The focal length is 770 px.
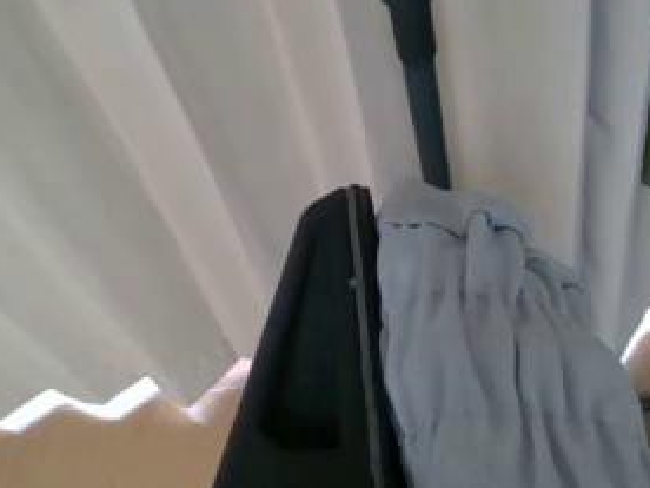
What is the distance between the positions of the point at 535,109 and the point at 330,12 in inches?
10.27

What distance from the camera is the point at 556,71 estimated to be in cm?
79.3

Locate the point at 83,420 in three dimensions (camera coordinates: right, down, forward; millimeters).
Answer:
(-434, 320, 1381)

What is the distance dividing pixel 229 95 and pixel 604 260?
552 millimetres

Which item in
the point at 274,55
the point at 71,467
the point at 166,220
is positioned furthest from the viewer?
the point at 71,467

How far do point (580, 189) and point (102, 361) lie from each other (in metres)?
0.777

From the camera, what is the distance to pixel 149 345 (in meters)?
1.200

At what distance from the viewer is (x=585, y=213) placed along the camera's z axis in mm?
968

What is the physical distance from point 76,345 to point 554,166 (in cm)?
75.9

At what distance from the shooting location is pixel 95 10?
2.369ft

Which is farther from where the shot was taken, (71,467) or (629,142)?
(71,467)

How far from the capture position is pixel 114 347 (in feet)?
3.940

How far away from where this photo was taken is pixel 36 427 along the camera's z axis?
1393mm

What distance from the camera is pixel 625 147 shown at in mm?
858

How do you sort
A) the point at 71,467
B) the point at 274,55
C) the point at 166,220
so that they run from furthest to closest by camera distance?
the point at 71,467 → the point at 166,220 → the point at 274,55

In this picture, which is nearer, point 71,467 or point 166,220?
point 166,220

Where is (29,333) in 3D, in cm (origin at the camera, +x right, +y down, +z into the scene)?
(-44.7, 13.6, 116.0)

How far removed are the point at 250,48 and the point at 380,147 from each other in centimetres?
18.7

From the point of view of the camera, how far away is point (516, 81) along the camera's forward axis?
807 millimetres

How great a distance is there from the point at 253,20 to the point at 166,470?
84.2 centimetres

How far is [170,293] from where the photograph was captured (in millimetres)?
1099

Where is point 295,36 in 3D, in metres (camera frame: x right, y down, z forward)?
(-0.027, -0.204, 0.757)
